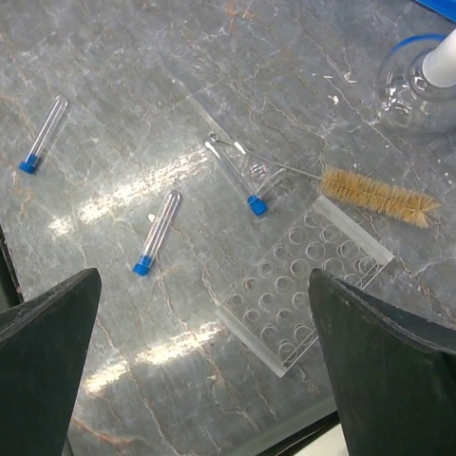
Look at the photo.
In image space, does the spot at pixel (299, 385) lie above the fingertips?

No.

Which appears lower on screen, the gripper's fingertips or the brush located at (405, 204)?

In the picture, the gripper's fingertips appear lower than the brush located at (405, 204).

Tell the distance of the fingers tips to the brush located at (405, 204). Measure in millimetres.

The Euclidean distance from the gripper fingertips to the brush located at (405, 204) is 229 mm.

